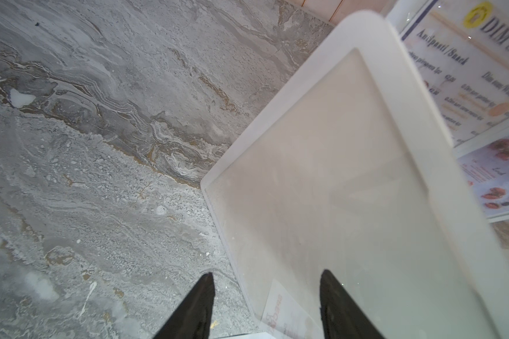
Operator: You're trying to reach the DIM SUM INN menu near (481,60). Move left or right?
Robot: Right.
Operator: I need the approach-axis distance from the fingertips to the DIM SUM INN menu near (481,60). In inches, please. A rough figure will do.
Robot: 4 inches.
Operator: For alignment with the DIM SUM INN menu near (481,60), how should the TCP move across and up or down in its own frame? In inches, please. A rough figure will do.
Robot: Right: 6 inches; up: 4 inches.
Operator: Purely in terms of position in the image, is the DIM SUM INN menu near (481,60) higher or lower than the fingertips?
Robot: Higher.
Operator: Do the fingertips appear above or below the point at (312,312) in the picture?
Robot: Above.
